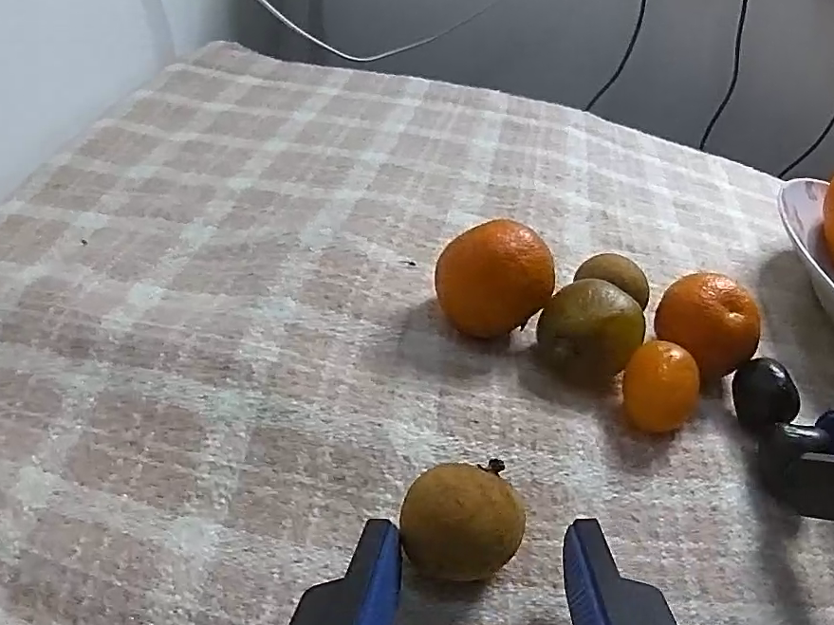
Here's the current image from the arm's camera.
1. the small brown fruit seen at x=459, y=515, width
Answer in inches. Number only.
1.1
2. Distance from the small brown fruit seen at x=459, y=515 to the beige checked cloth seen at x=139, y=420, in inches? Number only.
3.6
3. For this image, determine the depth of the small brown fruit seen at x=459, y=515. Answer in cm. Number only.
11.8
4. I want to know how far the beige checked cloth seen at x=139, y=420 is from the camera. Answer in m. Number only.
0.136
